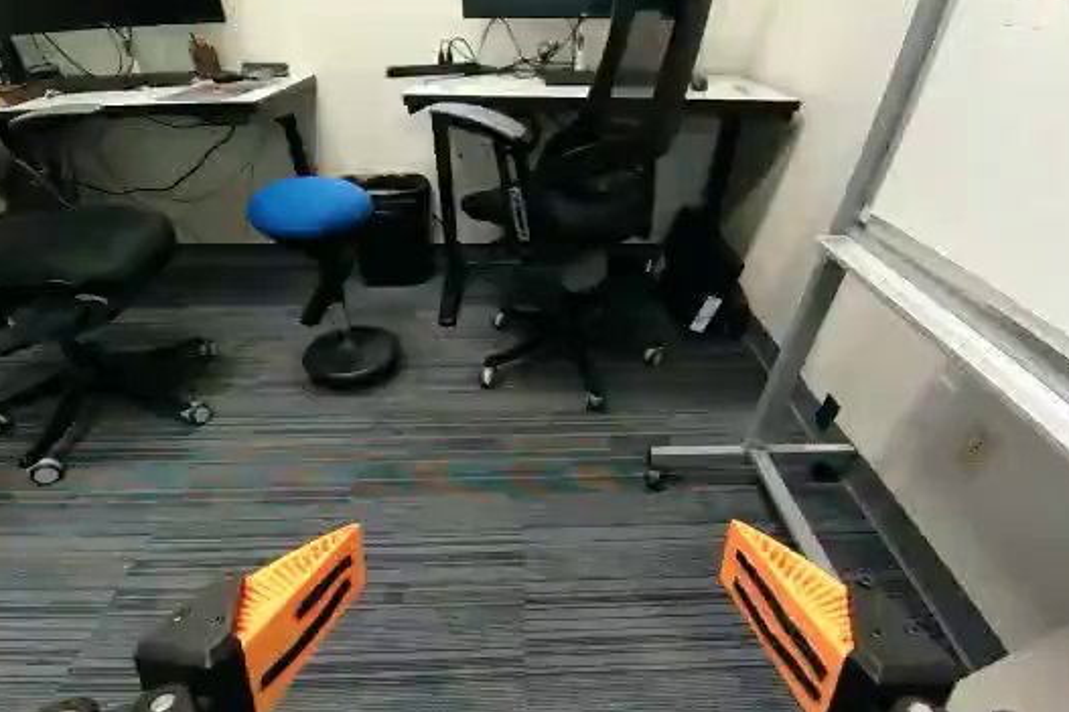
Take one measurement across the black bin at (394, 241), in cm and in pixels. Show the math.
Physical size ~ 45.4 cm
Edge pixels: (393, 174), (396, 284)
Size in pixels = sqrt((396 - 393)**2 + (284 - 174)**2) = 110 px
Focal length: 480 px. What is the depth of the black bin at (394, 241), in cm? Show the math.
Depth = focal length * physical size / size in pixels = 480 * 45.4 / 110 = 198.1 cm
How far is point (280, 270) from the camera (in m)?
2.289
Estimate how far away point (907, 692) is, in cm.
11.2
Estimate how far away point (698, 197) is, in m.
2.163
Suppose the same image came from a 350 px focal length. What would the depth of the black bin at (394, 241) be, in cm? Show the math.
Depth = focal length * physical size / size in pixels = 350 * 45.4 / 110 = 144.5 cm
